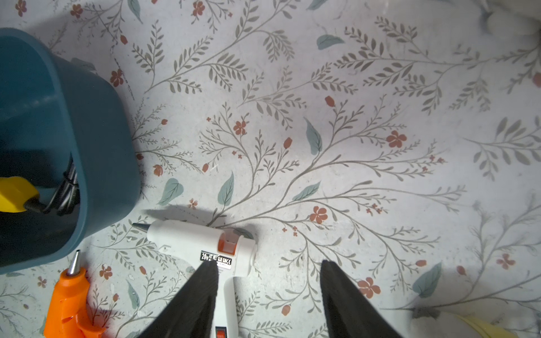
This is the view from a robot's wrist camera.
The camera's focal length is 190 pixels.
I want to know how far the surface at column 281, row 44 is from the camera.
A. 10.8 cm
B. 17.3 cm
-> B. 17.3 cm
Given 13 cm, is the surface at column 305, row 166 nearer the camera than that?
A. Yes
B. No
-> B. No
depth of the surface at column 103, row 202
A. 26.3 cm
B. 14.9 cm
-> B. 14.9 cm
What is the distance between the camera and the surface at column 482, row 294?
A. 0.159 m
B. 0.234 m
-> A. 0.159 m
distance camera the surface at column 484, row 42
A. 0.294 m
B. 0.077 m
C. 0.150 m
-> C. 0.150 m
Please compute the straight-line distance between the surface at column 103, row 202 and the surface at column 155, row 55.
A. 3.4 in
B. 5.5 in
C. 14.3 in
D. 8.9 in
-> B. 5.5 in
